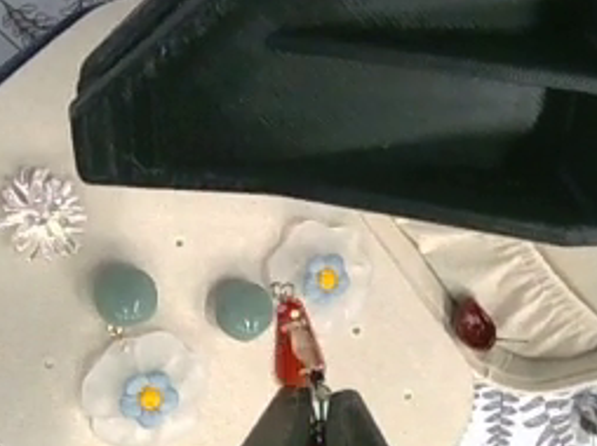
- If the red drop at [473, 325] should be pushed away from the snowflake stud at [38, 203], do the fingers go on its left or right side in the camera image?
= left
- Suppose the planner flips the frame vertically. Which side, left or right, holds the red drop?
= right
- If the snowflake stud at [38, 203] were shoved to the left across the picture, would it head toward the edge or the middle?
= the edge
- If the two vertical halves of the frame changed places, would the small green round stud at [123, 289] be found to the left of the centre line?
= no
